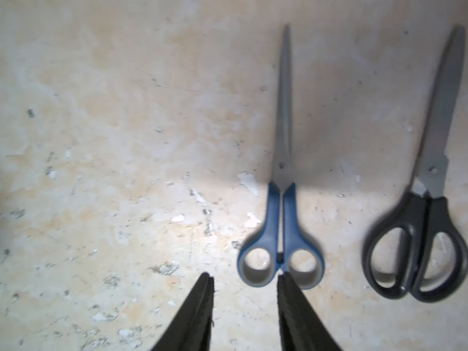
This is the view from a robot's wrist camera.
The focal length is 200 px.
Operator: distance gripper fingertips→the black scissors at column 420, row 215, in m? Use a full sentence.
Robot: The gap between the jaw tips and the black scissors at column 420, row 215 is about 0.136 meters.
